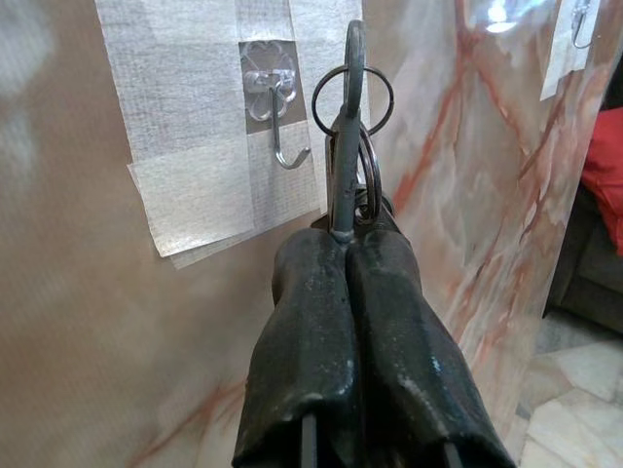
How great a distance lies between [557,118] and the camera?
0.336 meters

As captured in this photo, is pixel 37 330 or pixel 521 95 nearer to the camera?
pixel 37 330

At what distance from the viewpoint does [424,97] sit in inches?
7.21

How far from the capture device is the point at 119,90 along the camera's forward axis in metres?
0.092

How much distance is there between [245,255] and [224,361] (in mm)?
42

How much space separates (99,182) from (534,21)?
27.0cm

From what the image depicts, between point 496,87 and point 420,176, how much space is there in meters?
0.087

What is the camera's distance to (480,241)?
292 millimetres

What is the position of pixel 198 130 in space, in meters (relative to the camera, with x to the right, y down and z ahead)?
(-0.032, -0.030, 0.109)

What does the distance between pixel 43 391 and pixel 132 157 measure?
6.5 centimetres

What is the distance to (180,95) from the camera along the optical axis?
103 millimetres

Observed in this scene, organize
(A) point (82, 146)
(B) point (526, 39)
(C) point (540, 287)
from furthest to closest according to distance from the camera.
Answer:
(C) point (540, 287) → (B) point (526, 39) → (A) point (82, 146)

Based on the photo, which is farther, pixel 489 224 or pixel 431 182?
pixel 489 224

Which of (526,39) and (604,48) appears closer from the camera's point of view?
(526,39)

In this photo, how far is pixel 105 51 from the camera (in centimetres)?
8.8

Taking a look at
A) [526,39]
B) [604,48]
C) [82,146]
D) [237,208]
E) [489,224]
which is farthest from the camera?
[604,48]

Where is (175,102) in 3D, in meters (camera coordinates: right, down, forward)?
(-0.036, -0.035, 0.102)

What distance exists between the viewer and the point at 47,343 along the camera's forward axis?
99mm

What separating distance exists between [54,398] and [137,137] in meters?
0.073

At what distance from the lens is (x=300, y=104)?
131mm

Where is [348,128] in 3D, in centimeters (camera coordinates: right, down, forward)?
(0.9, -2.7, 9.7)

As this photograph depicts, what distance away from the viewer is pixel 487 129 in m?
0.241

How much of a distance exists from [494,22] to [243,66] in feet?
0.541
